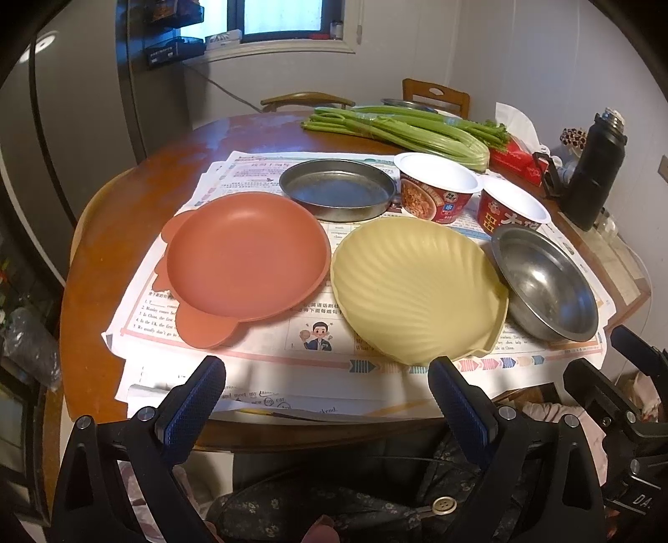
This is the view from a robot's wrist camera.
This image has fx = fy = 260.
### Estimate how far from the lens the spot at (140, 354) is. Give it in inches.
6.0

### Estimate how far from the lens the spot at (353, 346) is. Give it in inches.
6.8

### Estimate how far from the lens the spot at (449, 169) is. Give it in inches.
11.1

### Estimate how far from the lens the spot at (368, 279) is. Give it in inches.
8.0

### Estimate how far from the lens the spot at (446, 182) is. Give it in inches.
11.3

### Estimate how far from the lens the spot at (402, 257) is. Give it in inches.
8.7

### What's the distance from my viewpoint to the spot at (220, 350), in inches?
6.4

